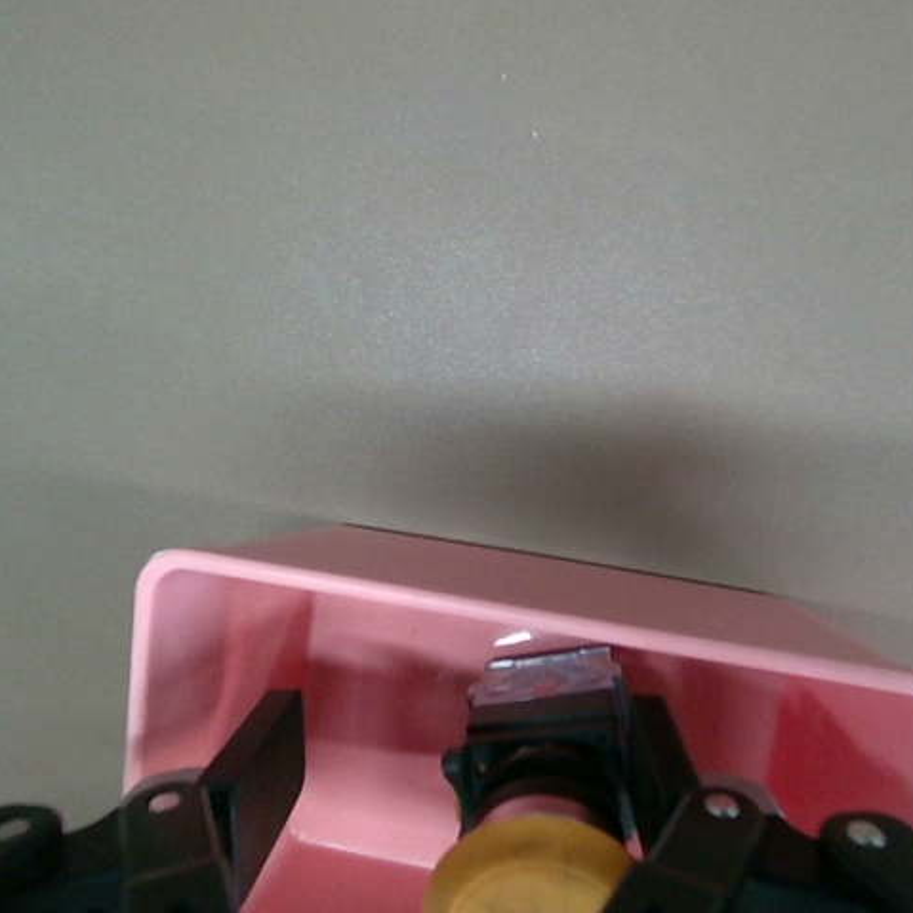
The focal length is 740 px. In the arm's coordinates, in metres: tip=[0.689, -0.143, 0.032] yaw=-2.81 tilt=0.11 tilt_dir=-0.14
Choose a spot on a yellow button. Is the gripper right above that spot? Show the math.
Yellow button: at (536, 860)
Where the gripper would land: (470, 726)
Gap right in the picture ~ 0.017 m
Gap up in the picture ~ 0.001 m
Picture right, in the arm's axes = (cos(yaw), sin(yaw)) = (cos(-2.81), sin(-2.81)) = (-0.946, -0.326)
Picture up, in the arm's axes = (-sin(yaw), cos(yaw)) = (0.326, -0.946)
Move = gap right * picture right + gap up * picture up = 0.017 * (-0.946, -0.326) + 0.001 * (0.326, -0.946) = (-0.016, -0.006) m
Goal = tip + move = (0.689, -0.143) + (-0.016, -0.006) = (0.673, -0.149) m
Length of the move = sqrt((-0.016)**2 + (-0.006)**2) = 0.017 m
Lined up (within 0.02 m)? 0.017 < 0.02, so yes
